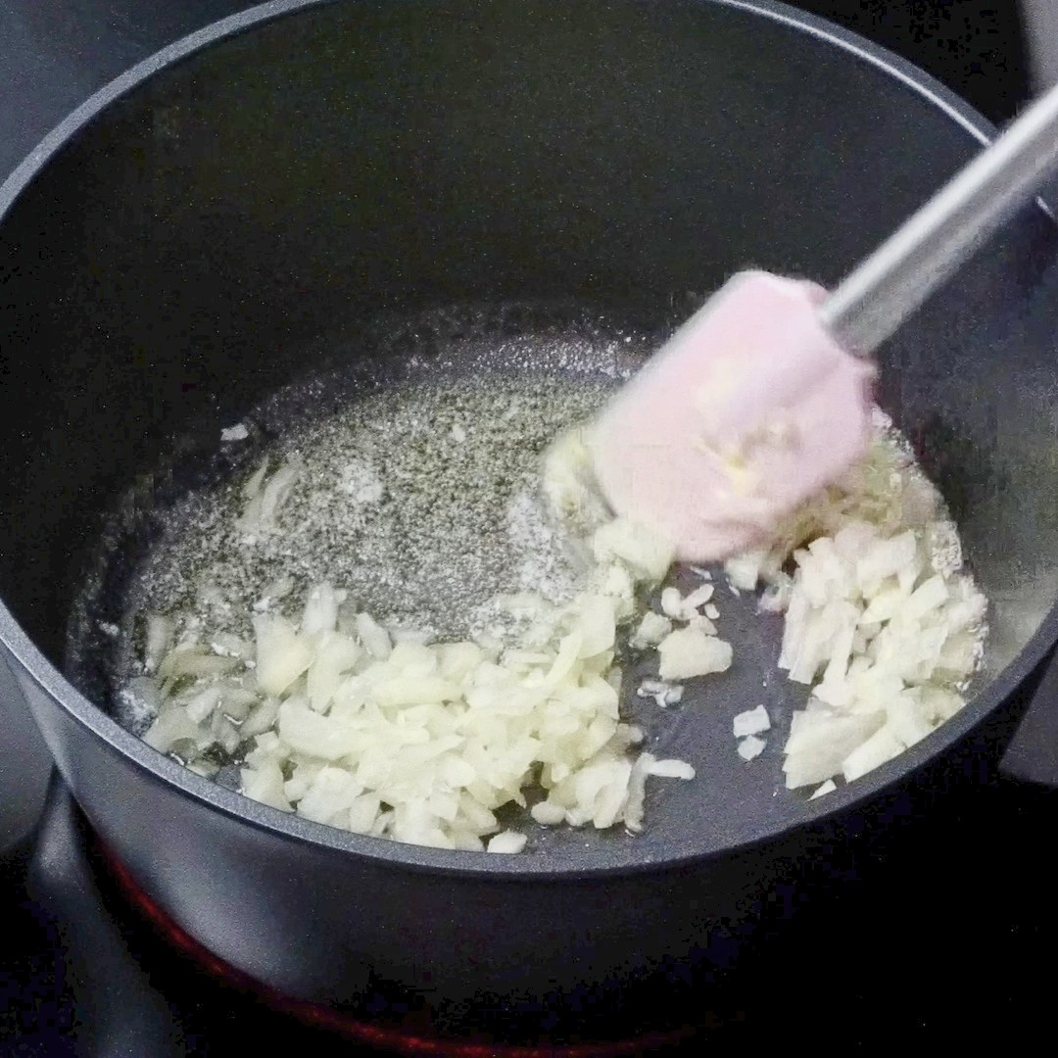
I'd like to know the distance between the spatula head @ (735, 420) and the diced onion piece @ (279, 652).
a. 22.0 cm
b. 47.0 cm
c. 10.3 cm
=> c
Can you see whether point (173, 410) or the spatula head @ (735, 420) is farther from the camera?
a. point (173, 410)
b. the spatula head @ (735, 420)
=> a
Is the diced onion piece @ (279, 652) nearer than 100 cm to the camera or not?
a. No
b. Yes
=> b
